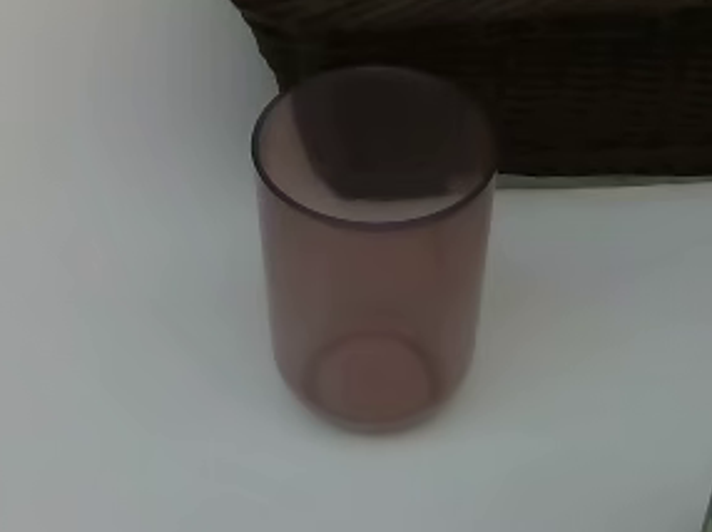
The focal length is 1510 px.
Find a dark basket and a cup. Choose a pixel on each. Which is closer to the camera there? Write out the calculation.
Dark basket: at (646, 65), depth ≈ 49.5 cm
Cup: at (374, 244), depth ≈ 40.2 cm
Compare the depths: 40.2 < 49.5
Closer: cup
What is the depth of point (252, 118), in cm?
56.6
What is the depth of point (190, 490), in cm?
45.6
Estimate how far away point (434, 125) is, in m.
0.44
